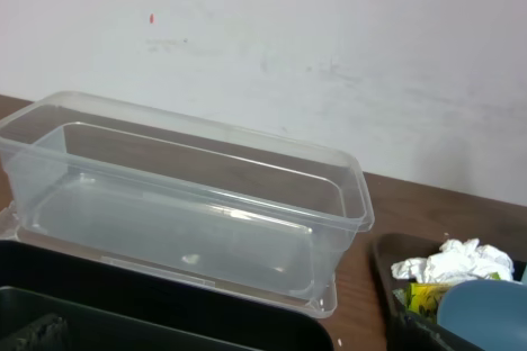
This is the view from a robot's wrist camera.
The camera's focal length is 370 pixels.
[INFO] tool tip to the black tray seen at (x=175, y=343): 198 millimeters
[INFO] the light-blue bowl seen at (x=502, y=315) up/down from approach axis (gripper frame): down 159 millimeters
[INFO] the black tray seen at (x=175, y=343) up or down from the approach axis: down
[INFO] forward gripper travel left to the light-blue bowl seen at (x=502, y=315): 174 millimeters
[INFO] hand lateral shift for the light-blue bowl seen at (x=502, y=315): right 245 millimeters
